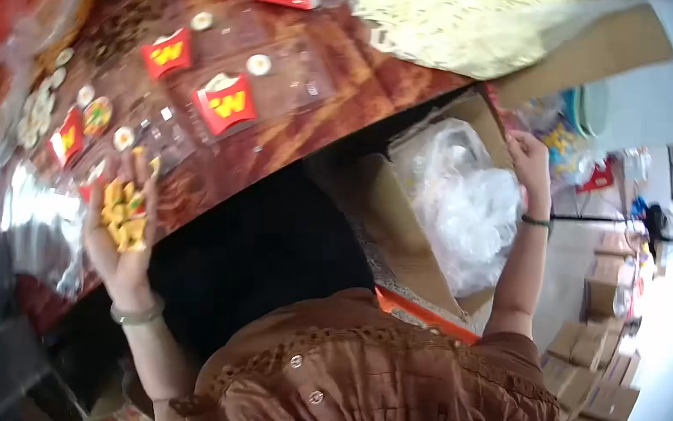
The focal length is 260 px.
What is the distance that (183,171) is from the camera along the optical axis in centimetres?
30.9

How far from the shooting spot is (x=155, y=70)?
28.0 cm

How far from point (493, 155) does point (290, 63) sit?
2.777 ft

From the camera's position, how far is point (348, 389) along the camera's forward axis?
170 mm

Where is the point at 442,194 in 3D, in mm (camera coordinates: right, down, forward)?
(308, -46, 727)

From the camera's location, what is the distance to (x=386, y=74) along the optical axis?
1.332 feet

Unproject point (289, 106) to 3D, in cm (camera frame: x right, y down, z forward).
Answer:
(-6.9, -15.0, 35.5)

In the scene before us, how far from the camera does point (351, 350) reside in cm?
19.8

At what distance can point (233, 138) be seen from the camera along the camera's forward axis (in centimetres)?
33.1

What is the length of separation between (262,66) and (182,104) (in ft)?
0.414

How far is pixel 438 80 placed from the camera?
446mm

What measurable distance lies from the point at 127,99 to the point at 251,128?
210mm

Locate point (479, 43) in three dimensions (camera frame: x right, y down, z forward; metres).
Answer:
(0.258, -0.304, 0.356)

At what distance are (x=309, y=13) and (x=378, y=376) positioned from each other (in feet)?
1.688

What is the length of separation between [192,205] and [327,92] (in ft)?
0.837

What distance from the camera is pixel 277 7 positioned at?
0.345 m

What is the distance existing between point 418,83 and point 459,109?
1.825 ft

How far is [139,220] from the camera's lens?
7.99 inches
